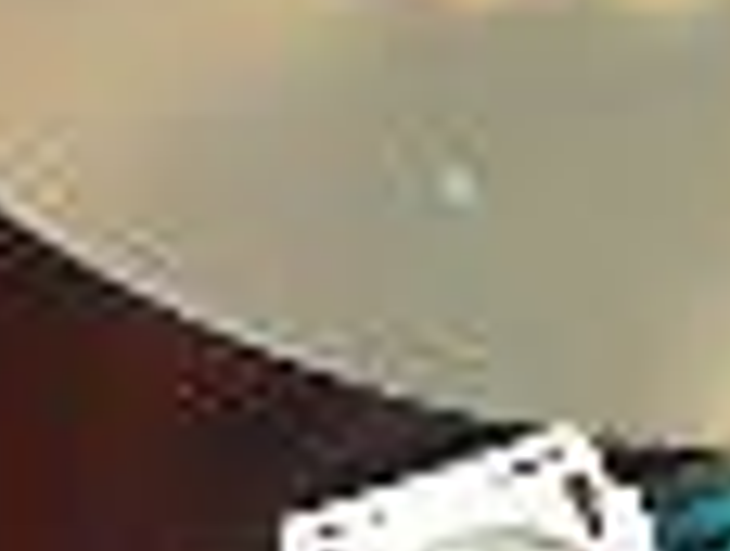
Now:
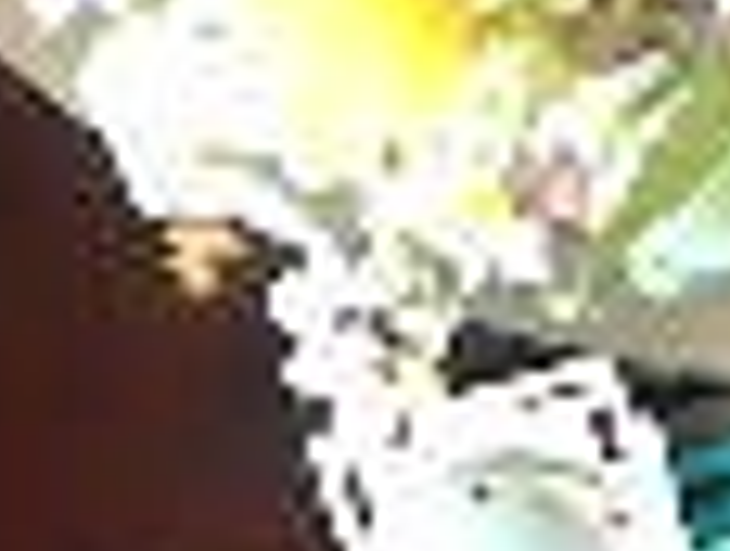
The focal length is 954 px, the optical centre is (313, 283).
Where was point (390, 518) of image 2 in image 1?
out of view
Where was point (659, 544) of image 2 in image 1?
out of view
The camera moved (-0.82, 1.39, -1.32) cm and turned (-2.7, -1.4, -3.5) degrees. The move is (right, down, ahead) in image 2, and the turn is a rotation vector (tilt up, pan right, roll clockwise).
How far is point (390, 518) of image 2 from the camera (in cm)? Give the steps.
Same point in image 1: out of view, so can't triangulate
Depth: about 38.5 cm
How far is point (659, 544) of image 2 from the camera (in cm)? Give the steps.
Same point in image 1: out of view, so can't triangulate
Depth: about 37.4 cm
